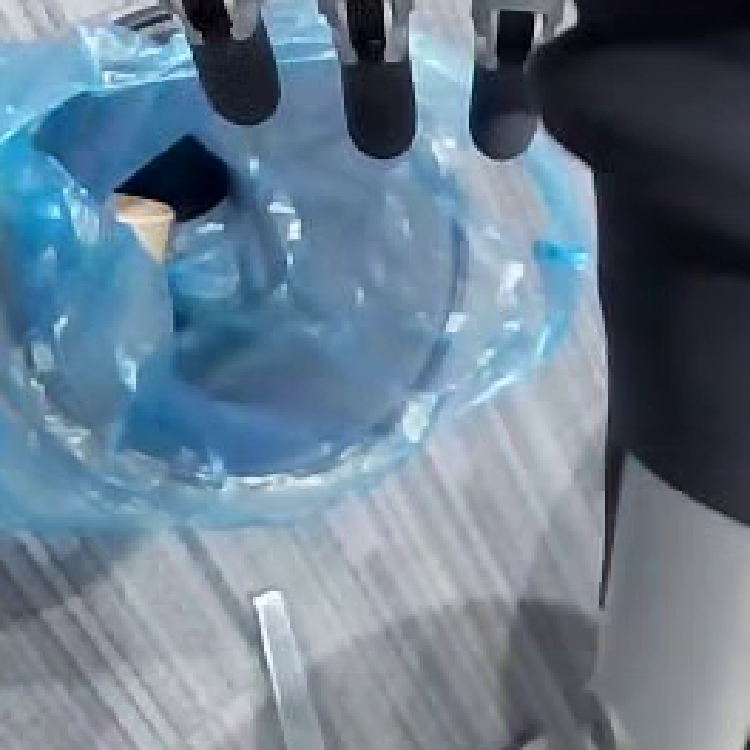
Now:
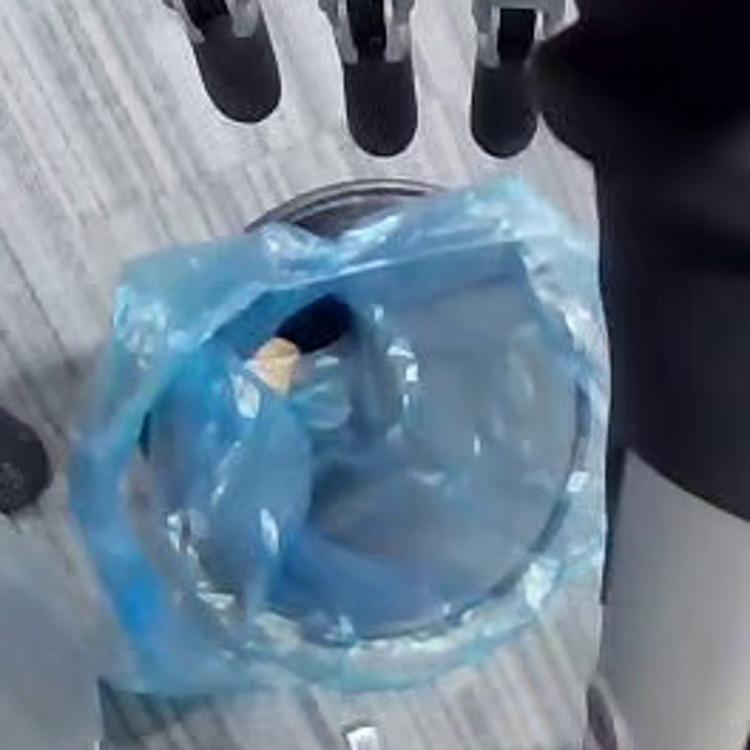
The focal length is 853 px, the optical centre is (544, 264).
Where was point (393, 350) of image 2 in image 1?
[274, 207]
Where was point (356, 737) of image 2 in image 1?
[262, 600]
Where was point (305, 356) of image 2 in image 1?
[185, 221]
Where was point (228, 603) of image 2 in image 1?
[83, 438]
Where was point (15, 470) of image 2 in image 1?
out of view
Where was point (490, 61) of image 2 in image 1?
on the gripper
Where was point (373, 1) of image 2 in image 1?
on the gripper
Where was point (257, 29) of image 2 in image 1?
on the gripper
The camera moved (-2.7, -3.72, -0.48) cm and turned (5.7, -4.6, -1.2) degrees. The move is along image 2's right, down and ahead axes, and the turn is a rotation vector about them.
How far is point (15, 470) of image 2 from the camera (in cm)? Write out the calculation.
Same point in image 1: out of view, so can't triangulate
Depth ≈ 51.7 cm
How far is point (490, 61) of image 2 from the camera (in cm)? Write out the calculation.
Same point in image 1: it moves with the camera, so can't triangulate
Depth ≈ 14.9 cm
